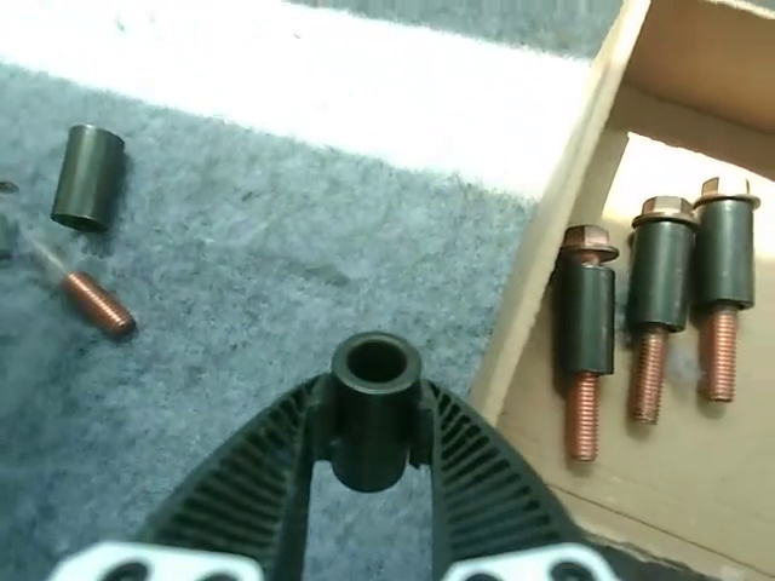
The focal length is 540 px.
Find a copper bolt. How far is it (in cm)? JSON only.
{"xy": [103, 309], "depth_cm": 18.7}
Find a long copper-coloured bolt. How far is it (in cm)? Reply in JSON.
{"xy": [724, 206], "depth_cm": 18.0}
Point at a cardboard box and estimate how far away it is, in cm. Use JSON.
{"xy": [679, 114], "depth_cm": 20.6}
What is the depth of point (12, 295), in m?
0.19
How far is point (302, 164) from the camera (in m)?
0.20
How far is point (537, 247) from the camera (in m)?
0.15
